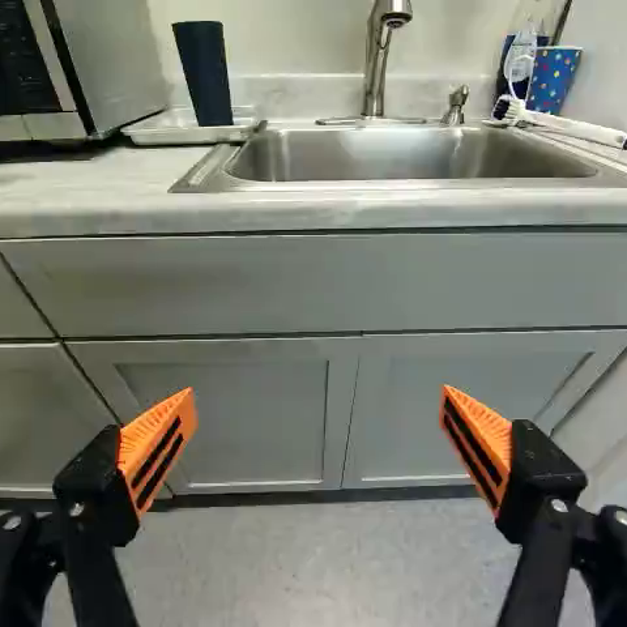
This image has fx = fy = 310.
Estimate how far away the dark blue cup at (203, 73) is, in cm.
56.8
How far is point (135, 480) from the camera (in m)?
0.12
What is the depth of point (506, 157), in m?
0.65
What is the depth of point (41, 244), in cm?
36.0
